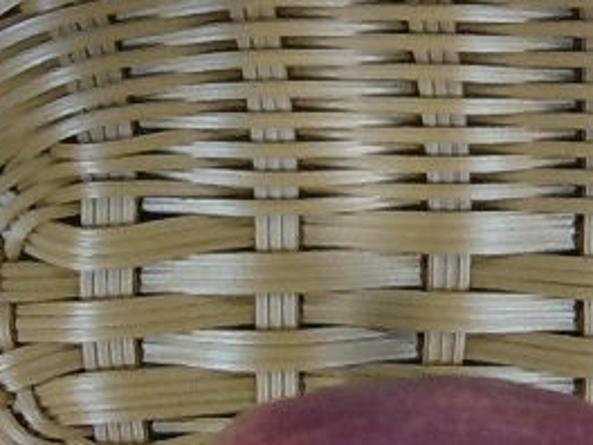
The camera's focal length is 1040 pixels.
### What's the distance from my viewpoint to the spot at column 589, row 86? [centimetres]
20.2 centimetres

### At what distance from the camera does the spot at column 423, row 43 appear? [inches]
7.9 inches

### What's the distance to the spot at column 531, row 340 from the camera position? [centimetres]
21.3 centimetres

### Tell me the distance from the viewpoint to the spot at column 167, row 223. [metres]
0.208 metres

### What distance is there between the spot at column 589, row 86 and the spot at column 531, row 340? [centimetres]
5.3 centimetres

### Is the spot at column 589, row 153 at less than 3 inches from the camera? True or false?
False

